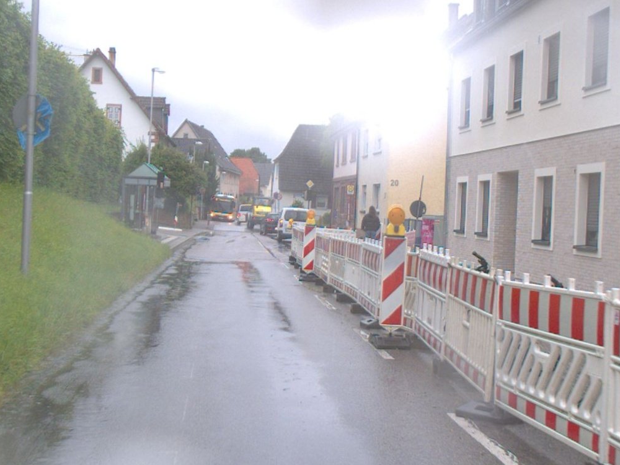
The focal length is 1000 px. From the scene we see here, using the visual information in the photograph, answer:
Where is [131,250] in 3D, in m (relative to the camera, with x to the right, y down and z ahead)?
(-4.87, 0.47, 26.97)

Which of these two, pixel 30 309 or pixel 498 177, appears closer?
pixel 30 309

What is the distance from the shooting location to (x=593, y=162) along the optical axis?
18936mm

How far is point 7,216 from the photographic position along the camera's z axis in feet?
63.0

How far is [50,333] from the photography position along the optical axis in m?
11.1

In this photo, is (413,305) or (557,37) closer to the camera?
(413,305)

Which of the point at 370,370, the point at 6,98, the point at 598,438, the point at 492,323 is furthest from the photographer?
the point at 6,98

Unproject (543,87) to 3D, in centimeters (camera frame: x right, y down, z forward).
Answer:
(508, -301, 2210)

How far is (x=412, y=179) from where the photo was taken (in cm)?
4726

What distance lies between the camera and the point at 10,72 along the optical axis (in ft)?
73.0

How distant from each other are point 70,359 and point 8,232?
18.5 ft

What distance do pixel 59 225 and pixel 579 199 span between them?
11.3m

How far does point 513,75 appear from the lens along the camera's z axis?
24.6 meters

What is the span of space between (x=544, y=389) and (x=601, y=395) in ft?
3.35

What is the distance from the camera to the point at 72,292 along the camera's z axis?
13.4m

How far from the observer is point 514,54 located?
24.4 metres

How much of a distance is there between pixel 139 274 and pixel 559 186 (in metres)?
9.33

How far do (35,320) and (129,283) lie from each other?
365 inches

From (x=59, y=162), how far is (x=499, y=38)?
15.1m

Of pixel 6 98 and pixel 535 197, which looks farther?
pixel 6 98

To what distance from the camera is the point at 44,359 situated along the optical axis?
10.1 metres

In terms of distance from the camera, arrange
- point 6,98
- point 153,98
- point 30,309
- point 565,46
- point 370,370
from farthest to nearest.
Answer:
point 153,98 → point 6,98 → point 565,46 → point 30,309 → point 370,370

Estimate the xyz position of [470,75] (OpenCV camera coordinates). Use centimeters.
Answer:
(452, -423, 2853)
